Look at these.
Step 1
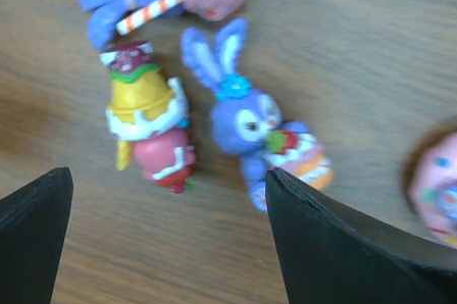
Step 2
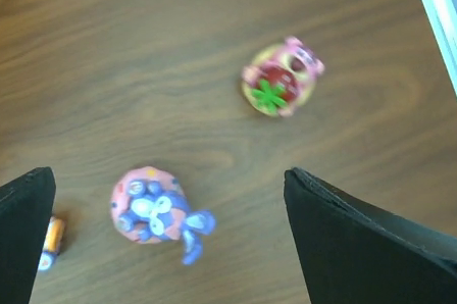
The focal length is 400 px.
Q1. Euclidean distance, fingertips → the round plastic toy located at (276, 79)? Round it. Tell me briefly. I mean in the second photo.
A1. 0.16 m away.

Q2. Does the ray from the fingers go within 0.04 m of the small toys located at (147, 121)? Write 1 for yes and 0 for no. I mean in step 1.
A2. 1

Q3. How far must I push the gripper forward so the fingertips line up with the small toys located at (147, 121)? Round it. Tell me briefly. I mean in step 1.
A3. 0.04 m ahead.

